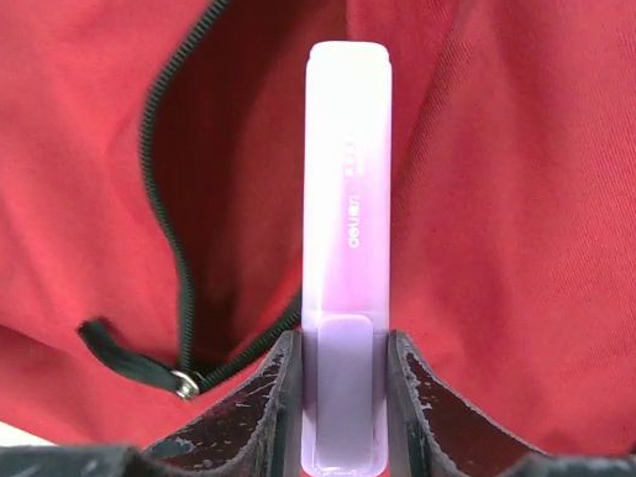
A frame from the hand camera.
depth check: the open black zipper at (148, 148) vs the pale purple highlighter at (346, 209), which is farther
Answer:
the open black zipper
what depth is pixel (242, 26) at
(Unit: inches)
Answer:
about 7.9 inches
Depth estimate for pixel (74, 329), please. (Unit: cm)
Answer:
about 21.7 centimeters
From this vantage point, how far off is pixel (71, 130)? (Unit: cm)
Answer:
about 21.4 centimeters
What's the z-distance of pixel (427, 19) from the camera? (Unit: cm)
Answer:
about 18.1 centimeters
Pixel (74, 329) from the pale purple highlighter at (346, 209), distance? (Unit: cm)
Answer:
about 13.7 centimeters
